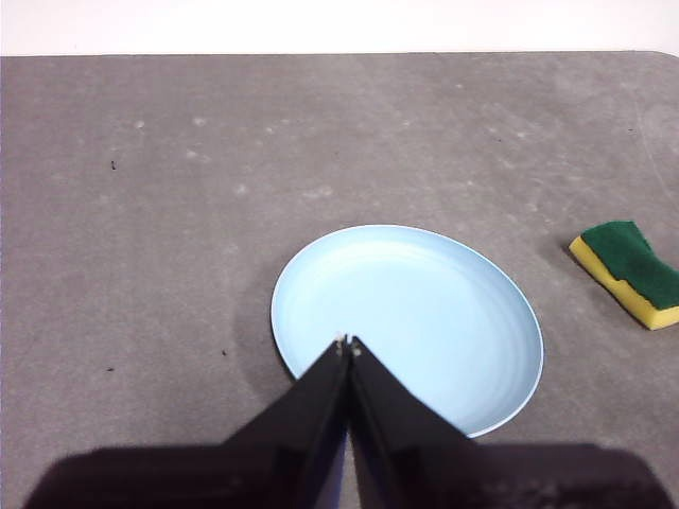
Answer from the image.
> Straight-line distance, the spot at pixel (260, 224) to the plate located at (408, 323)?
6.8 in
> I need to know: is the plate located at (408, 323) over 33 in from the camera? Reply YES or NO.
NO
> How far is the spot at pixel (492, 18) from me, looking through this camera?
32.9 in
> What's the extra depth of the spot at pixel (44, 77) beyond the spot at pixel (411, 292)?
7.9 in
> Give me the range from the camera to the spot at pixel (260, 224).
17.9 in
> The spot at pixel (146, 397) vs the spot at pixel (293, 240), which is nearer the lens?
the spot at pixel (146, 397)
